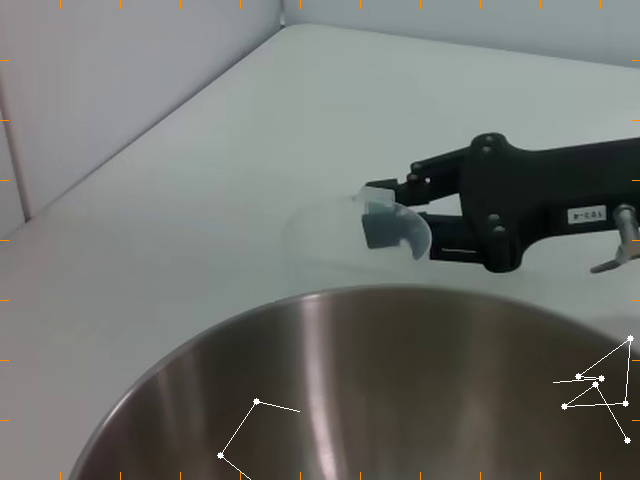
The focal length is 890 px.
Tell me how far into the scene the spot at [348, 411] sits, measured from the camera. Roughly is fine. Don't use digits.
thirty-eight centimetres
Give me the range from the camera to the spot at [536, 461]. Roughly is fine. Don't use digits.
thirty-six centimetres
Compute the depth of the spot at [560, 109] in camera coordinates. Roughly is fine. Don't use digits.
seventy centimetres
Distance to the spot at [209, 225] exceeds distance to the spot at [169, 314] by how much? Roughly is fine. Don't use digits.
seven centimetres
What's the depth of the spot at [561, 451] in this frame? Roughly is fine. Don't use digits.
thirty-six centimetres
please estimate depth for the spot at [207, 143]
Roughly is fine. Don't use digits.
sixty-six centimetres
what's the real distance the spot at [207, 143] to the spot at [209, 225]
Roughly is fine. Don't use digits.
eleven centimetres
